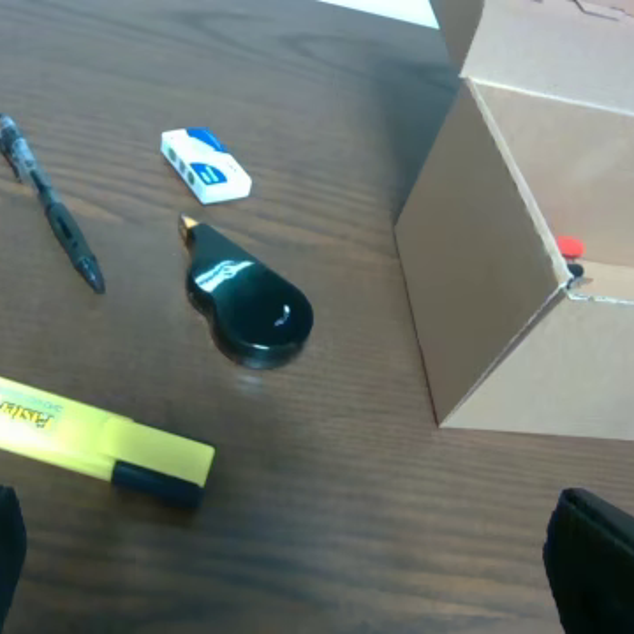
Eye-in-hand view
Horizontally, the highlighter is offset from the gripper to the left.
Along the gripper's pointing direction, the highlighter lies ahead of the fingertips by 9.8 cm.
